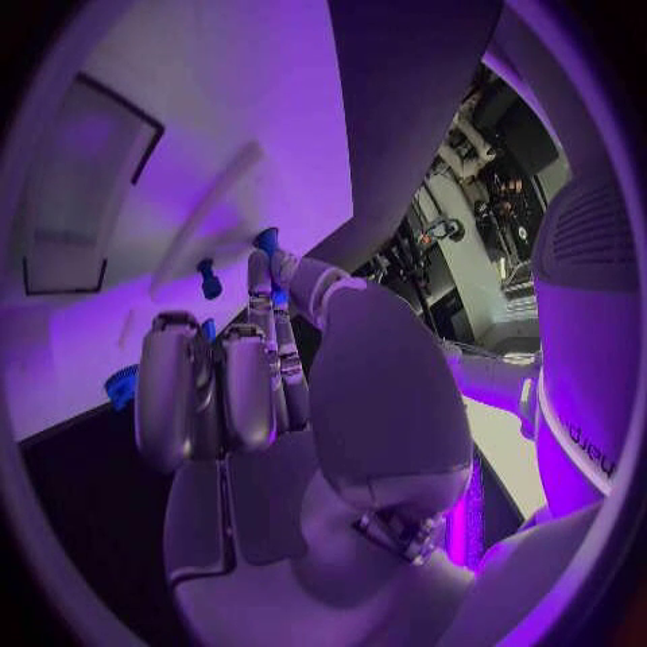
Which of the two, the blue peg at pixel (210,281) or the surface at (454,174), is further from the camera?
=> The more distant is the surface at (454,174).
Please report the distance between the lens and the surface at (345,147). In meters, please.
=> That's 0.110 m.
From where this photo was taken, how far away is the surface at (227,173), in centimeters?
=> Depth: 7.4 cm.
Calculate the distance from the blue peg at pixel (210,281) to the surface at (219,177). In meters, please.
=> About 0.058 m.
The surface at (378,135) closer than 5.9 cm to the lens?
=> no
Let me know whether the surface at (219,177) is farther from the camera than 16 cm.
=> no
